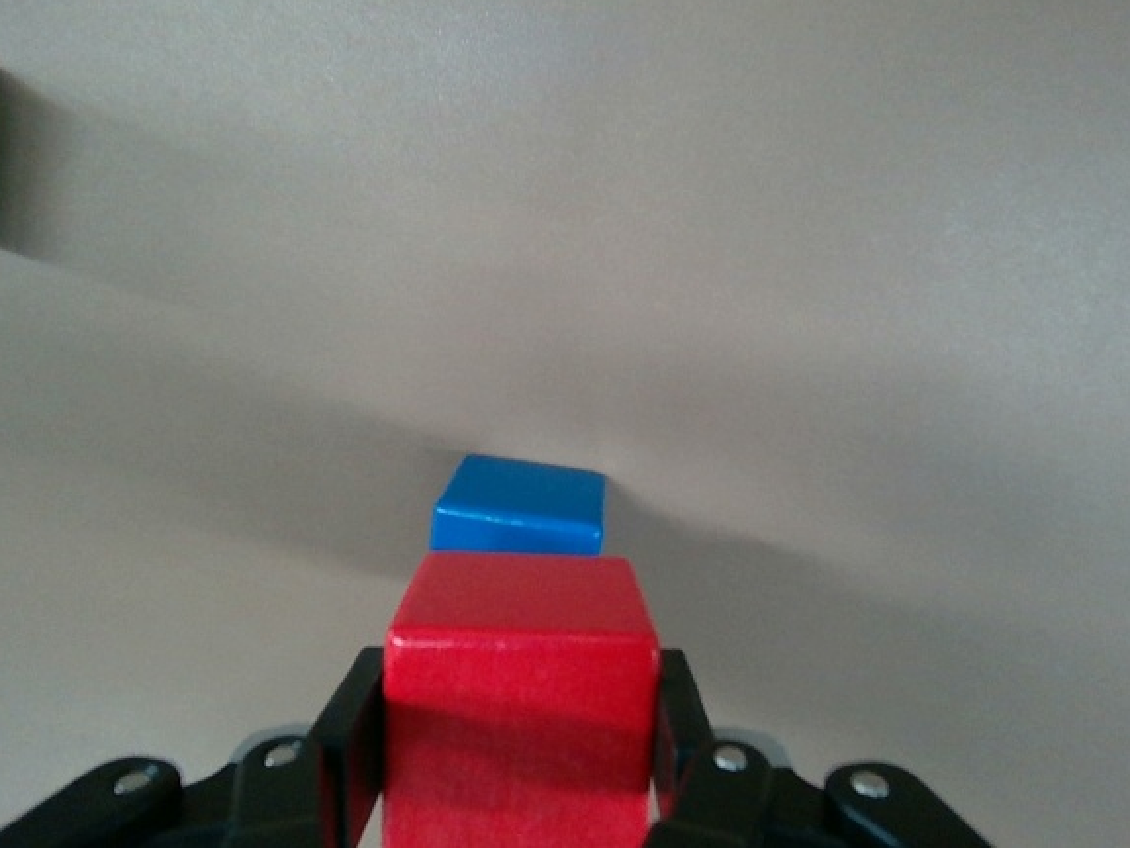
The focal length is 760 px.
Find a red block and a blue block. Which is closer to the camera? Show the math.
Red block: pixel (519, 717), depth ≈ 13.6 cm
Blue block: pixel (517, 506), depth ≈ 22.6 cm
Compare the depths: 13.6 < 22.6
Answer: red block
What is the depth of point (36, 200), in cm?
24.9
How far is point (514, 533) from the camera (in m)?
0.219
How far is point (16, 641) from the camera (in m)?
0.294
